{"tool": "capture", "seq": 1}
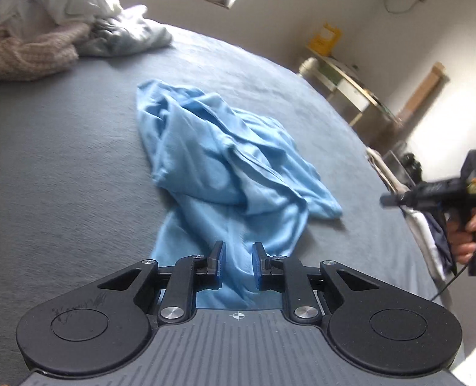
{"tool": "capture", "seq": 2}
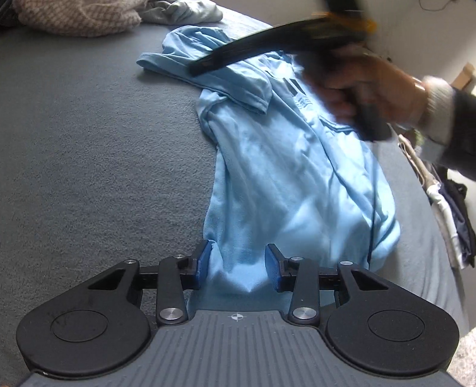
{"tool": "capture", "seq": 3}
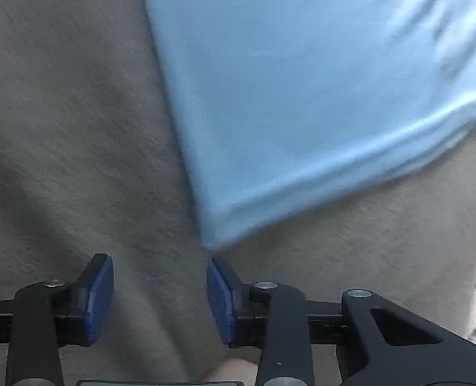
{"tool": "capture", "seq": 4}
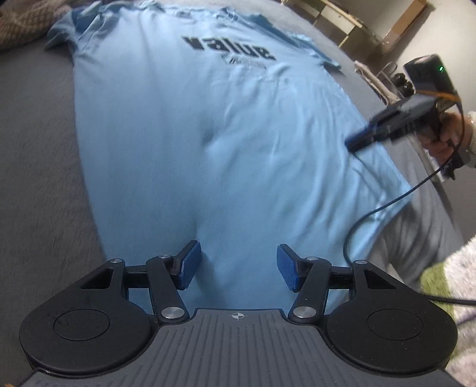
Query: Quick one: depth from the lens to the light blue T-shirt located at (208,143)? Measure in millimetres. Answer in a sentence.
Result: The image puts the light blue T-shirt located at (208,143) at a depth of 204 mm.
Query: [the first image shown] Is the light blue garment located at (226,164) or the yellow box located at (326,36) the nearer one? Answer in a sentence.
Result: From the camera's viewpoint, the closer of the light blue garment located at (226,164) and the yellow box located at (326,36) is the light blue garment.
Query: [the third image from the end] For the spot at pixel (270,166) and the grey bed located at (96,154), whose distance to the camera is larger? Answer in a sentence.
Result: Between the spot at pixel (270,166) and the grey bed located at (96,154), the one lying at greater depth is the spot at pixel (270,166).
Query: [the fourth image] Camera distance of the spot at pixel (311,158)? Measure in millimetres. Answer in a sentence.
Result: The distance between the lens and the spot at pixel (311,158) is 257 mm.
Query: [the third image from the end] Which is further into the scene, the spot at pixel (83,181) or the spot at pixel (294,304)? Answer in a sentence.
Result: Of the spot at pixel (83,181) and the spot at pixel (294,304), the one with the larger depth is the spot at pixel (83,181).
